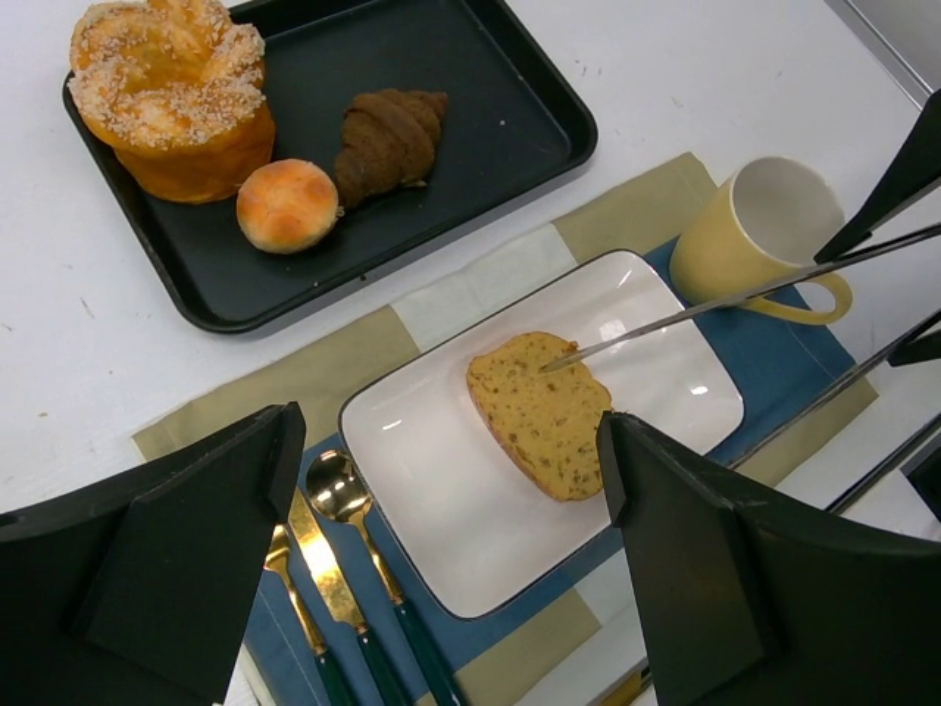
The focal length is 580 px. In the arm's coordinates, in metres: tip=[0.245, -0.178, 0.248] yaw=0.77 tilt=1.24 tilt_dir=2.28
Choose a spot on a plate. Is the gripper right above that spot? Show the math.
Plate: pixel (478, 530)
Going straight down, the gripper lands at: (400, 506)
Gap right in the image ~ 0.049 m
Gap up in the image ~ -0.013 m
Image right, in the arm's axes = (cos(yaw), sin(yaw)) = (cos(0.77), sin(0.77)) = (0.718, 0.696)
Image up, in the arm's axes = (-sin(yaw), cos(yaw)) = (-0.696, 0.718)
Move = gap right * image right + gap up * image up = 0.049 * (0.718, 0.696) + (-0.013) * (-0.696, 0.718) = (0.044, 0.025) m
Target = tip + move = (0.245, -0.178) + (0.044, 0.025) = (0.289, -0.153) m
Length of the move = sqrt(0.044**2 + 0.025**2) = 0.051 m
Lined up (within 0.02 m)? 0.051 >= 0.02, so no
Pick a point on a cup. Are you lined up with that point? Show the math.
Cup: pixel (762, 228)
Going straight down, the gripper lands at: (400, 506)
Gap right in the image ~ 0.247 m
Gap up in the image ~ 0.195 m
Image right, in the arm's axes = (cos(yaw), sin(yaw)) = (cos(0.77), sin(0.77)) = (0.718, 0.696)
Image up, in the arm's axes = (-sin(yaw), cos(yaw)) = (-0.696, 0.718)
Move = gap right * image right + gap up * image up = 0.247 * (0.718, 0.696) + 0.195 * (-0.696, 0.718) = (0.042, 0.312) m
Target = tip + move = (0.245, -0.178) + (0.042, 0.312) = (0.287, 0.134) m
Length of the move = sqrt(0.042**2 + 0.312**2) = 0.315 m
Lined up (within 0.02 m)? 0.315 >= 0.02, so no
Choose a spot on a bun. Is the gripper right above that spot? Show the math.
Bun: pixel (288, 202)
Going straight down, the gripper lands at: (400, 506)
Gap right in the image ~ -0.083 m
Gap up in the image ~ 0.188 m
Image right, in the arm's axes = (cos(yaw), sin(yaw)) = (cos(0.77), sin(0.77)) = (0.718, 0.696)
Image up, in the arm's axes = (-sin(yaw), cos(yaw)) = (-0.696, 0.718)
Move = gap right * image right + gap up * image up = -0.083 * (0.718, 0.696) + 0.188 * (-0.696, 0.718) = (-0.190, 0.077) m
Target = tip + move = (0.245, -0.178) + (-0.190, 0.077) = (0.055, -0.101) m
Length of the move = sqrt((-0.190)**2 + 0.077**2) = 0.205 m
Lined up (within 0.02 m)? 0.205 >= 0.02, so no
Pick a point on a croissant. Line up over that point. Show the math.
Croissant: pixel (390, 133)
Going straight down, the gripper lands at: (400, 506)
Gap right in the image ~ -0.020 m
Gap up in the image ~ 0.247 m
Image right, in the arm's axes = (cos(yaw), sin(yaw)) = (cos(0.77), sin(0.77)) = (0.718, 0.696)
Image up, in the arm's axes = (-sin(yaw), cos(yaw)) = (-0.696, 0.718)
Move = gap right * image right + gap up * image up = -0.020 * (0.718, 0.696) + 0.247 * (-0.696, 0.718) = (-0.186, 0.163) m
Target = tip + move = (0.245, -0.178) + (-0.186, 0.163) = (0.059, -0.015) m
Length of the move = sqrt((-0.186)**2 + 0.163**2) = 0.247 m
Lined up before the move (within 0.02 m)? 0.247 >= 0.02, so no
